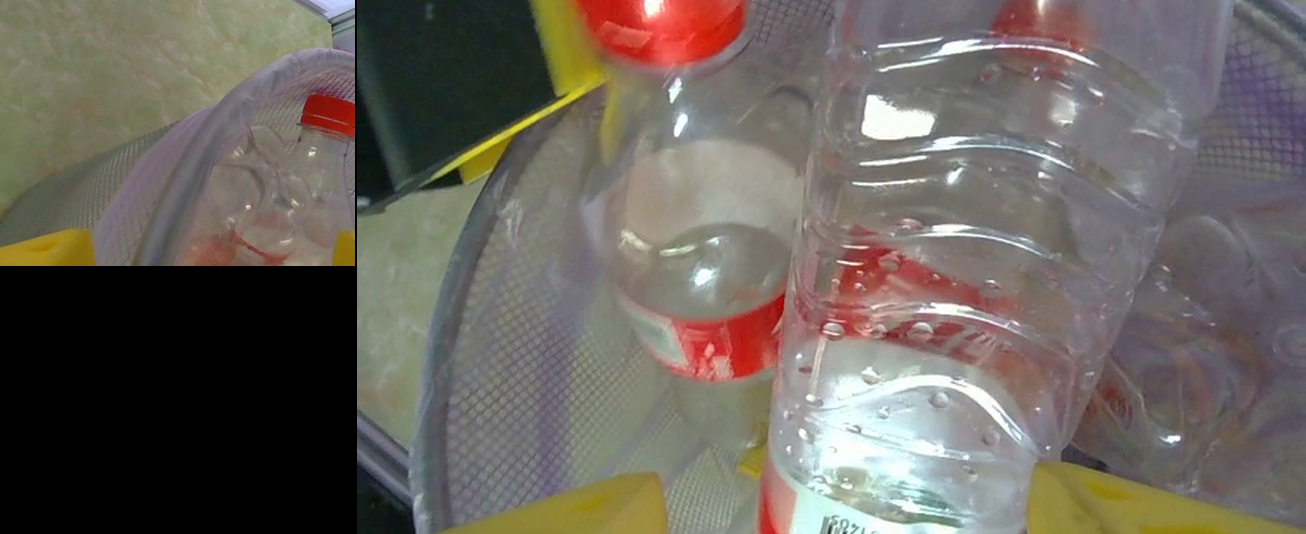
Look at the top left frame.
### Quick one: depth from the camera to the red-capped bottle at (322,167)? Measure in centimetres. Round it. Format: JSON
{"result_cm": 19}

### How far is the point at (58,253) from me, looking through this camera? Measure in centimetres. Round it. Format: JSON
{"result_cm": 8}

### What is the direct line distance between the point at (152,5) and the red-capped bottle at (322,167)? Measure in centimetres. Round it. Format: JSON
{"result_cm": 34}

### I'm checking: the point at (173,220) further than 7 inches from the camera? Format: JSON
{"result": false}

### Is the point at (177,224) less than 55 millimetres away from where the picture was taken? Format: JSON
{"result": false}

